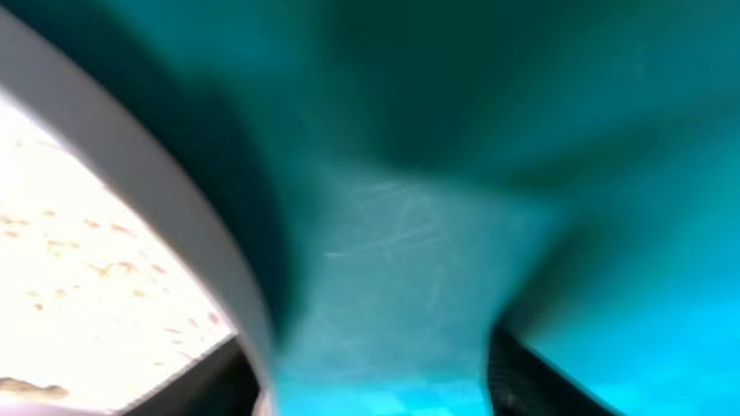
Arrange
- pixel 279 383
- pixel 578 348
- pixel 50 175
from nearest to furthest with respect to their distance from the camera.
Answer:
pixel 50 175 → pixel 578 348 → pixel 279 383

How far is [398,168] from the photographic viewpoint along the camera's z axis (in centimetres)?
6.7

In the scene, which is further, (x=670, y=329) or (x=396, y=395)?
(x=396, y=395)

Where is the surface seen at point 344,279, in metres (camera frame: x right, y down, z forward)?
(-0.005, 0.015, 0.085)

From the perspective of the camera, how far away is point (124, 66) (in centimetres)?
6.2

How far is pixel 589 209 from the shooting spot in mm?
68

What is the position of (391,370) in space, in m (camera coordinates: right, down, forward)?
(0.006, 0.042, 0.102)

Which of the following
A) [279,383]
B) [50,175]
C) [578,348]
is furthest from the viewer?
[279,383]

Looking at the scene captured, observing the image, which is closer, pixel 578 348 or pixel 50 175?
pixel 50 175

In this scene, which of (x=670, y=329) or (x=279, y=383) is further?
(x=279, y=383)

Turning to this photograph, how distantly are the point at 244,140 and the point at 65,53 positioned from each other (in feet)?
0.10

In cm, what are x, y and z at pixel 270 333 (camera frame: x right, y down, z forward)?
(-2.4, 3.0, 9.5)

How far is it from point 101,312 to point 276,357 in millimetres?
43

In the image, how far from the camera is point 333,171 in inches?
2.69

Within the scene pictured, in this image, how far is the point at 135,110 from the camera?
66 mm

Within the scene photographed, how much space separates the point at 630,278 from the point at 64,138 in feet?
0.33

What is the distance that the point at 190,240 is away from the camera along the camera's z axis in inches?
2.82

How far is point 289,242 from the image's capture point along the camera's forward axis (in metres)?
0.08

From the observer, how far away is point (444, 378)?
0.337 ft

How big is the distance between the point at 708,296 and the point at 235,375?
94 mm

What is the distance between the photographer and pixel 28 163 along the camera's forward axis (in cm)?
7.0

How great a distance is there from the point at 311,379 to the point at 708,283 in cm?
9.4

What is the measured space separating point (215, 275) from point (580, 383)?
9.3 cm
